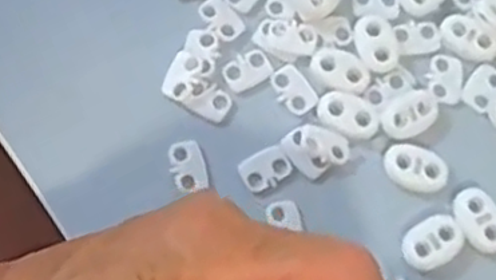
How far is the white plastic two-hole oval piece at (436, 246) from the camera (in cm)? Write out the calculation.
Edges: (404, 259), (459, 227)
Physical span: about 2.2 cm
Span in the image = sqrt((459 - 404)^2 + (259 - 227)^2) = 64 px
Focal length: about 810 px
Distance = focal length * physical span / span in the image = 810 * 2.2 / 64 = 27.8 cm
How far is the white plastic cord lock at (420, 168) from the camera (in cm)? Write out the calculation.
Edges: (383, 159), (448, 176)
Physical span: about 2.4 cm
Span in the image = sqrt((448 - 383)^2 + (176 - 159)^2) = 67 px
Distance = focal length * physical span / span in the image = 810 * 2.4 / 67 = 29.0 cm
